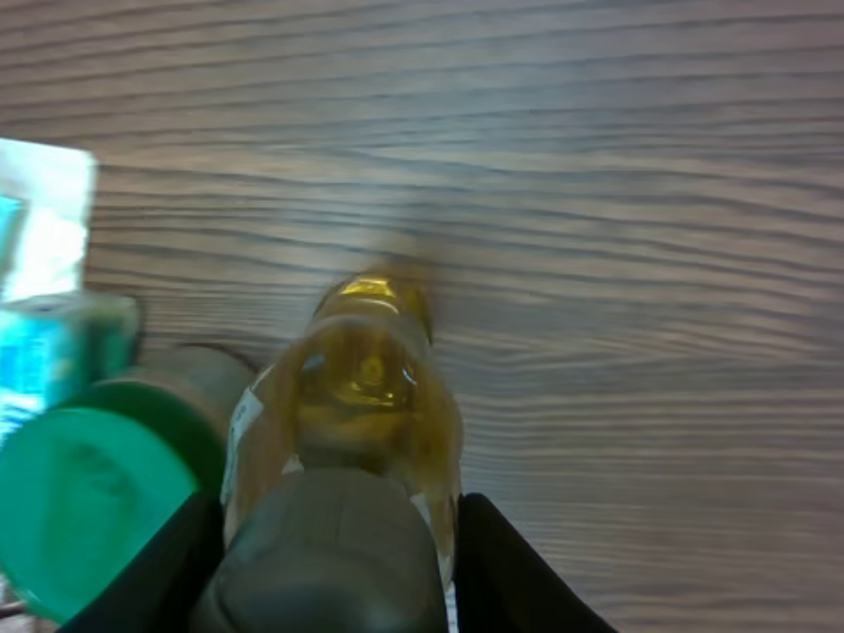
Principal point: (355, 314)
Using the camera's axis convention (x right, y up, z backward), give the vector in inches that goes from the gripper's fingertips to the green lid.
(-2.6, -0.2, -2.2)

